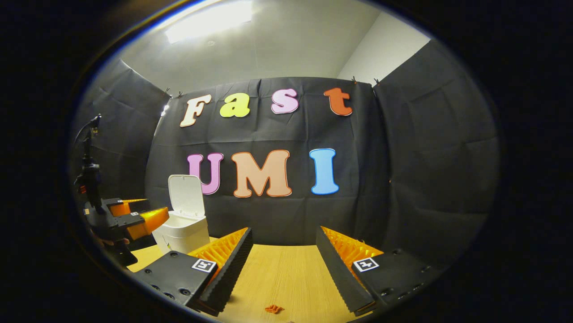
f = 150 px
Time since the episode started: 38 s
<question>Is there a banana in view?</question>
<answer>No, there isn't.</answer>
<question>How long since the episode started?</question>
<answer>38 seconds.</answer>
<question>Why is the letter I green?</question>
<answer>The letter I is actually blue, not green.</answer>
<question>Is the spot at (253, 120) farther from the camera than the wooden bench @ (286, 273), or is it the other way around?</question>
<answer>The spot at (253, 120).</answer>
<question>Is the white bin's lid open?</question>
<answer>Yes, it's open.</answer>
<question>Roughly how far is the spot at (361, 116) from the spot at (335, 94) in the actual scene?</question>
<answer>28.1 cm.</answer>
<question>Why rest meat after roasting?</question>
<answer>Resting lets the juices settle back through the meat so it stays moist when cut.</answer>
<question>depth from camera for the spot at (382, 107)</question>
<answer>87.8 cm.</answer>
